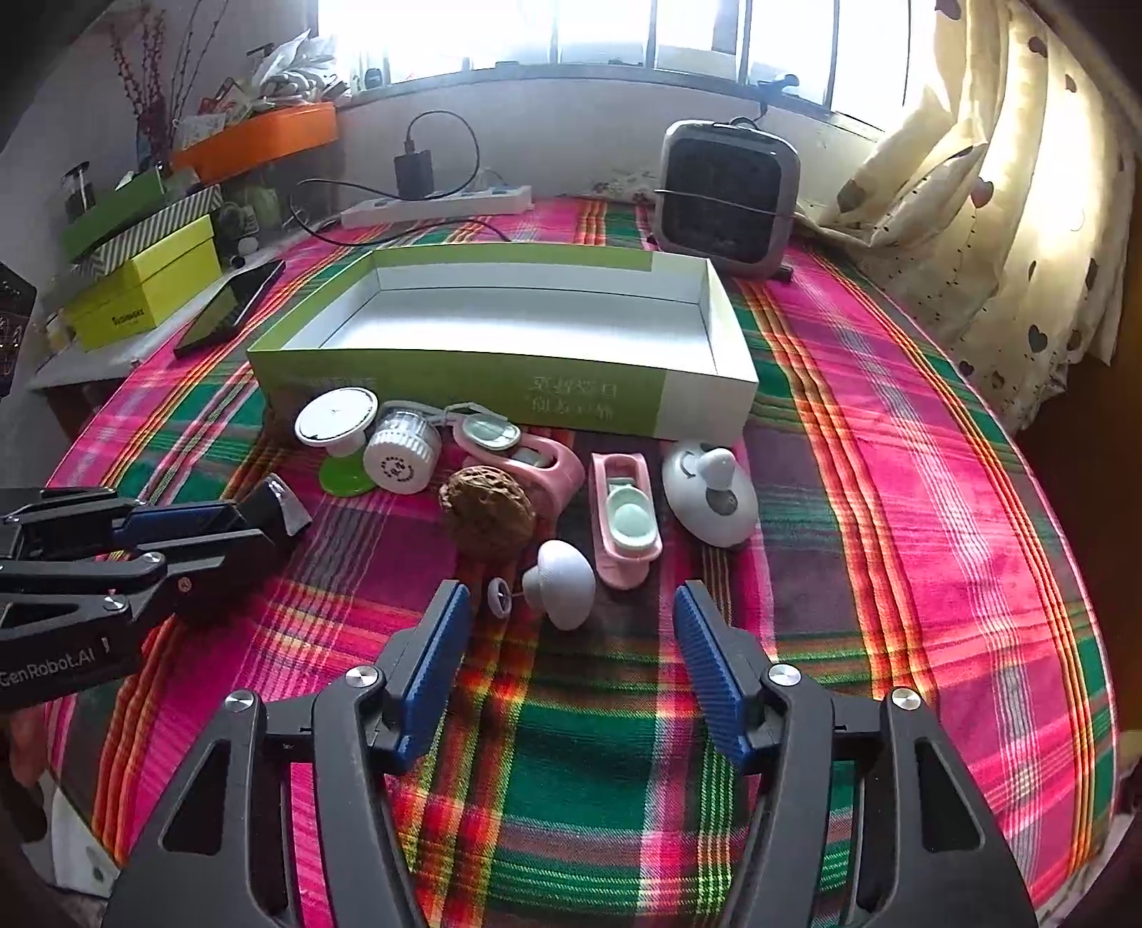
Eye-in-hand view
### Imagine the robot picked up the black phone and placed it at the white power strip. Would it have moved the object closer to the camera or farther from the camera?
farther

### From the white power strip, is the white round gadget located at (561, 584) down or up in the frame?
down

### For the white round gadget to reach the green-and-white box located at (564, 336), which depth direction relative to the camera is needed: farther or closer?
farther

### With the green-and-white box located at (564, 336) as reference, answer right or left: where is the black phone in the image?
left

